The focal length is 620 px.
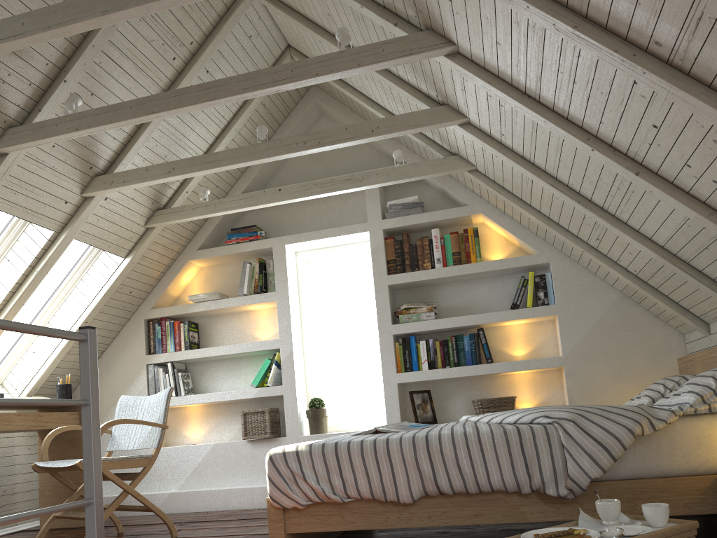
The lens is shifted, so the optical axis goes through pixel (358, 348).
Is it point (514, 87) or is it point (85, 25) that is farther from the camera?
point (514, 87)

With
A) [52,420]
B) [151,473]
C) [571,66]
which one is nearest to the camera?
[571,66]

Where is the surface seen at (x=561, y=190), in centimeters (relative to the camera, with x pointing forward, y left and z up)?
(280, -92, 72)

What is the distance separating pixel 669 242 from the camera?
2579mm

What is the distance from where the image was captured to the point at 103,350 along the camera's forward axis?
14.9ft

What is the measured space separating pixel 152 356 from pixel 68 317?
2.06ft

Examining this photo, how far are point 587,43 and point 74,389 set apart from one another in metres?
4.15

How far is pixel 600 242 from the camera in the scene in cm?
317

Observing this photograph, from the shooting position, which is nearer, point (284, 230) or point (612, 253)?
point (612, 253)

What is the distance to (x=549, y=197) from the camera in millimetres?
3101

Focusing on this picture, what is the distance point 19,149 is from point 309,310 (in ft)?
7.03

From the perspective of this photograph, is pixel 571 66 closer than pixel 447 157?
Yes

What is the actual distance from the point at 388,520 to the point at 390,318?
2.08 meters

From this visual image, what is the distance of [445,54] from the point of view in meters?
2.35

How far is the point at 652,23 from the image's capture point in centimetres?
150

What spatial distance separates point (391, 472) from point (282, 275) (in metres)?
2.46

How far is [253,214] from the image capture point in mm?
4590

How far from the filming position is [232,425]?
4.48 m

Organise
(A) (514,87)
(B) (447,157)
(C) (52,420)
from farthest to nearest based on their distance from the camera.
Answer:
1. (C) (52,420)
2. (B) (447,157)
3. (A) (514,87)

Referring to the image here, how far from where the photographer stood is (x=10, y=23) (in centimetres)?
206

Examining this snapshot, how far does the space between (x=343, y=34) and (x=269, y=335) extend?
2.41m

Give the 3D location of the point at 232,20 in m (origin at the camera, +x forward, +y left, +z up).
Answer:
(3.33, 0.68, 1.78)

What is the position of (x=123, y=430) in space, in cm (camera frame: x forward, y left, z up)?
(349, 133, -46)
